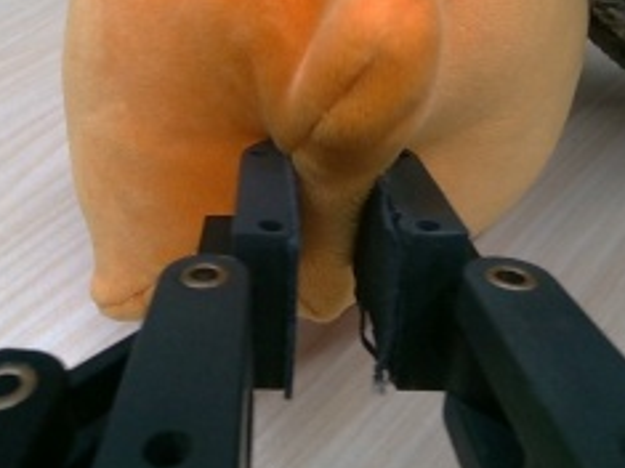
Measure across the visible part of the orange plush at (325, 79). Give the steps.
True span ≈ 9.6 cm
Endpoints: (65, 79), (575, 79)
Span in the image = 575 − 65 = 510 px
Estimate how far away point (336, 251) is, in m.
0.098
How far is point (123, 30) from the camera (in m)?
0.095
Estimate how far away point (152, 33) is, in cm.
9.3
